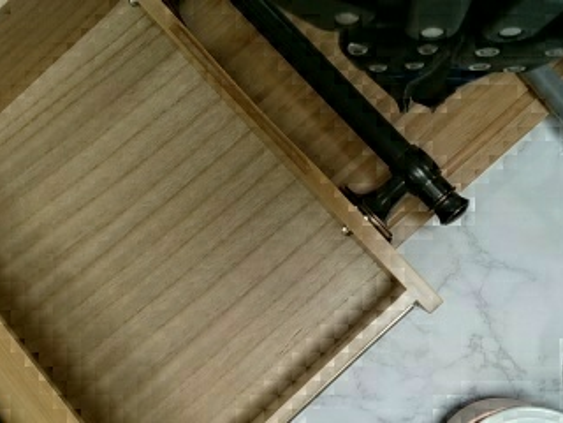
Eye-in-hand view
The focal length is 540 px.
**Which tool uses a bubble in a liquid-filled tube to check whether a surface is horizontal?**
A spirit level

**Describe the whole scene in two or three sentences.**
An open, empty-looking wooden drawer with a striped wood grain fills much of the view, with a dark bar handle mounted beside it. Black gripper parts with round metal fasteners reach in from the top right. A pale, marble-patterned surface lies at the right, with part of a round, light-coloured object at the bottom edge.

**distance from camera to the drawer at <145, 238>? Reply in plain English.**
I'd estimate 44.7 cm.

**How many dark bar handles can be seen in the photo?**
One

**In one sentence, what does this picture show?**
It shows a wooden drawer with a dark bar handle, seen from above a marble-patterned surface, with a black gripper at the top right.

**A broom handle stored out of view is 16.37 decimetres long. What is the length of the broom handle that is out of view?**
16.37 decimetres

